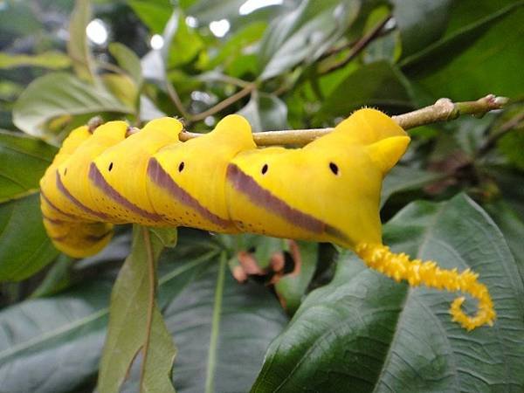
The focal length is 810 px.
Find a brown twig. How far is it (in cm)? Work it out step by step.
Position in the image: (403, 120)
Edge pixels: (180, 139), (505, 102)
Size in pixels = √((505 - 180)² + (139 - 102)²) = 327 px
True size ≈ 6.0 cm
Depth = focal length × true size / size in pixels = 810 × 6.0 / 327 = 14.9 cm
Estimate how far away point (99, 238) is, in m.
0.23
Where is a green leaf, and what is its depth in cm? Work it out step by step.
Position in the image: (60, 102)
Edge pixels: (13, 109), (132, 108)
Size in pixels = √((132 - 13)² + (109 - 108)²) = 119 px
True size ≈ 4.2 cm
Depth = focal length × true size / size in pixels = 810 × 4.2 / 119 = 28.6 cm
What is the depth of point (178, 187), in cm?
16.2
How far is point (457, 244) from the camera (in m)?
0.21
